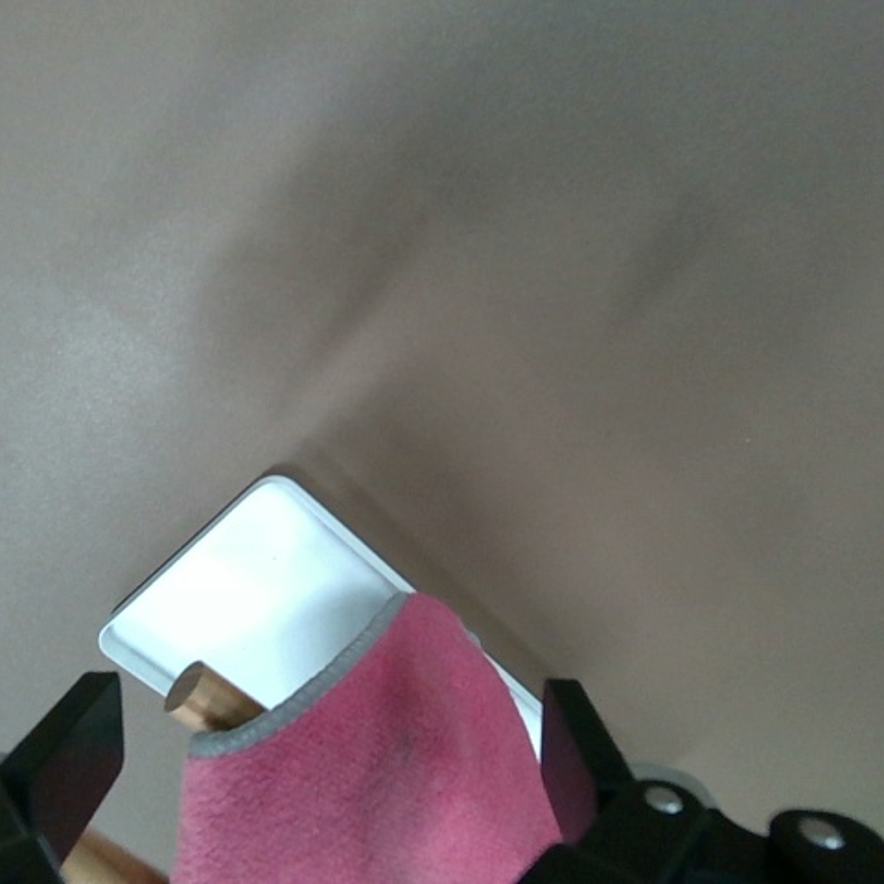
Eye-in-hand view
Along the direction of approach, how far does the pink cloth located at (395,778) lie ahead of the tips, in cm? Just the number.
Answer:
1.2
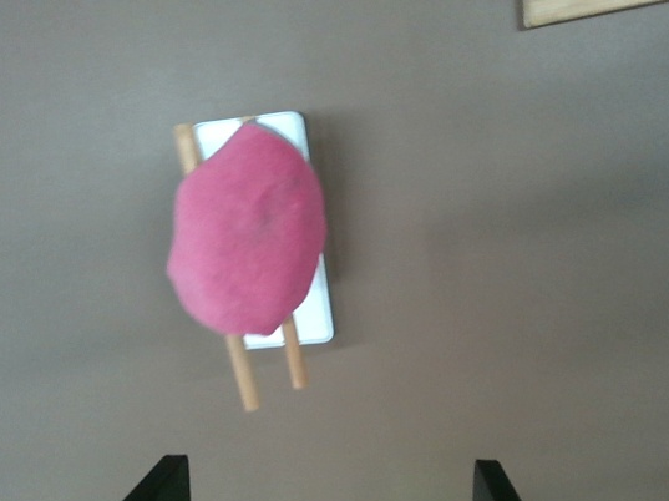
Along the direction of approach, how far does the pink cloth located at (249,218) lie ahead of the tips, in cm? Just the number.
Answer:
21.0
